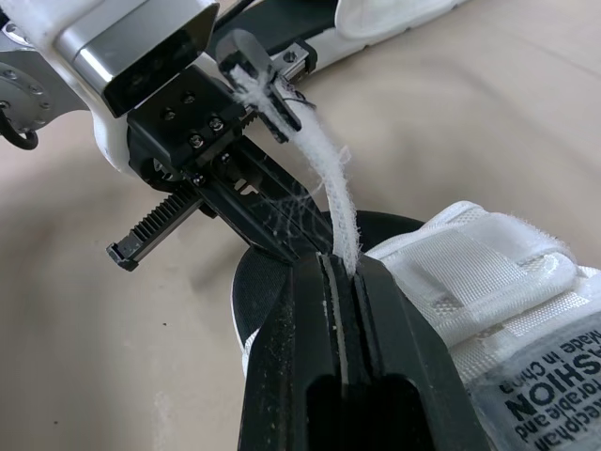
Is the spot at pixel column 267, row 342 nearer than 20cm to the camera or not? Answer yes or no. yes
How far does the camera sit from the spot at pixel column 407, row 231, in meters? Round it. 0.15m
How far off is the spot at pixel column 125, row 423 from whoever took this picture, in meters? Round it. 0.15m
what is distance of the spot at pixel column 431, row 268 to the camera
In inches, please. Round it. 4in
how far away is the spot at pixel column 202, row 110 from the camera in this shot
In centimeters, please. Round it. 14cm
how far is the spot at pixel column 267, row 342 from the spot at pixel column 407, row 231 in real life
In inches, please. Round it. 4in
